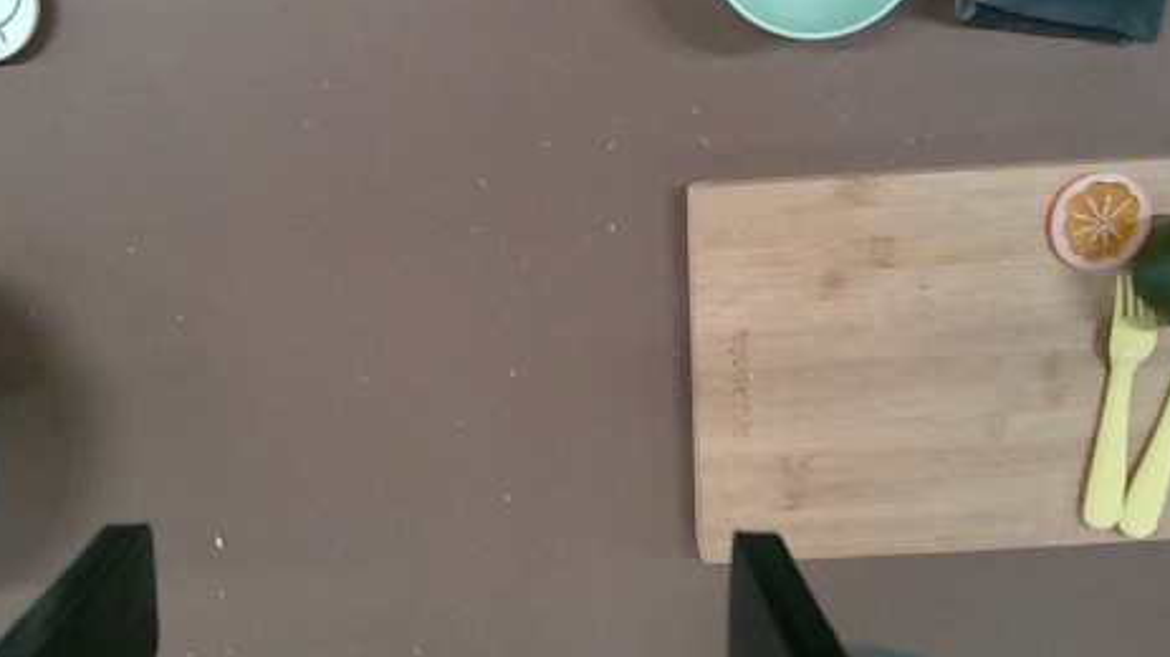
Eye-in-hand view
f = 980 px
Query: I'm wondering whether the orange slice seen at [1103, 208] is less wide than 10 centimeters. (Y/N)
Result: Y
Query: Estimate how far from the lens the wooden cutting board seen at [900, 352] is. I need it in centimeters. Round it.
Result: Its depth is about 57 centimeters.
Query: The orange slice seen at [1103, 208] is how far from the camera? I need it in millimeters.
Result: Roughly 552 millimeters.
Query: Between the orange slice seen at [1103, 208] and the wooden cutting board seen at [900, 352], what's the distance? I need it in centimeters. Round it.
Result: Somewhere around 14 centimeters.
